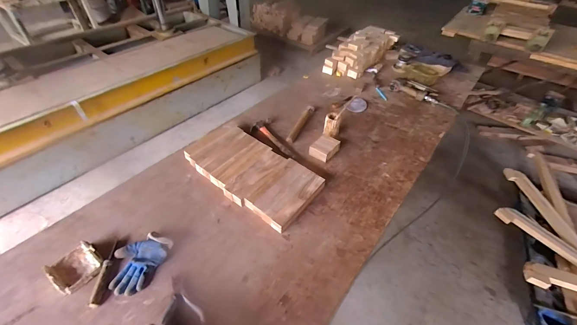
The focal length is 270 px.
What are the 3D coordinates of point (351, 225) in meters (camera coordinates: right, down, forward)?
(0.203, 0.205, 0.866)

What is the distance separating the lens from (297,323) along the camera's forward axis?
0.666 metres

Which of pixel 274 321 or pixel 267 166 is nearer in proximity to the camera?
pixel 274 321

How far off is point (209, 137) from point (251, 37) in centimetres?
167.7

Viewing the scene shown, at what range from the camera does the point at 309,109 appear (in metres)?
1.286

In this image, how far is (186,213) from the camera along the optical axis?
0.911 m

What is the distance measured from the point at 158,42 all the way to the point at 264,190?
193.6cm

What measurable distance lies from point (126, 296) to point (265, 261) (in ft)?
1.205

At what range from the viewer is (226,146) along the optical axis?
1067mm

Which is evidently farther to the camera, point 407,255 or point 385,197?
point 407,255

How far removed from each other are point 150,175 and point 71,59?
5.233 ft

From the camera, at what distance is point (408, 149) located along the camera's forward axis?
3.703ft

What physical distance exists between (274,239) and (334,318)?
0.771 metres

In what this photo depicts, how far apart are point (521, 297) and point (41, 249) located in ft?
6.777

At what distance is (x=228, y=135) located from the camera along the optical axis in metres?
1.094

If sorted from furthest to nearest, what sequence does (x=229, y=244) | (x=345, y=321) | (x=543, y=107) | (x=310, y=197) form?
(x=543, y=107) → (x=345, y=321) → (x=310, y=197) → (x=229, y=244)

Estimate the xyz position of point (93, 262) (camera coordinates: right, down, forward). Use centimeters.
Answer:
(-53.7, 27.4, 73.4)

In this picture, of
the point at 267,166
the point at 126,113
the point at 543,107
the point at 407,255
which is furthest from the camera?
the point at 543,107

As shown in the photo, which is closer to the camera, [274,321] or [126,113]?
[274,321]

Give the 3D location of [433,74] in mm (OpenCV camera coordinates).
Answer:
(804, -489, 1484)

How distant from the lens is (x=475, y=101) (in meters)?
2.303

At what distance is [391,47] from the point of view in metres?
1.692

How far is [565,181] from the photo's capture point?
6.233 feet
